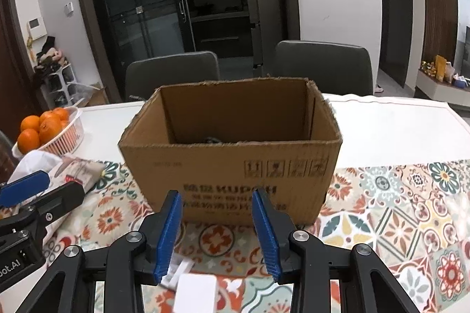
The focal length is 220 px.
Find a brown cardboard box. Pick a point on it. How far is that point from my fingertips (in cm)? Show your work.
Where the fingertips would meet: pixel (217, 199), depth ≈ 12.9 cm
Brown cardboard box: pixel (278, 131), depth ≈ 34.2 cm
Ahead = object depth - fingertip depth = 34.2 - 12.9 = 21.3 cm
Right of the fingertips ≈ 10.0 cm
Down from the fingertips ≈ -5.0 cm
Total distance = √(ahead² + right² + down²) = √(21.3² + 10.0² + (-5.0)²) = 24.1 cm
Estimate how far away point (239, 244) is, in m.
0.26
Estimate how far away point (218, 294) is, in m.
0.21
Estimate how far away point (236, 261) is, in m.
0.24
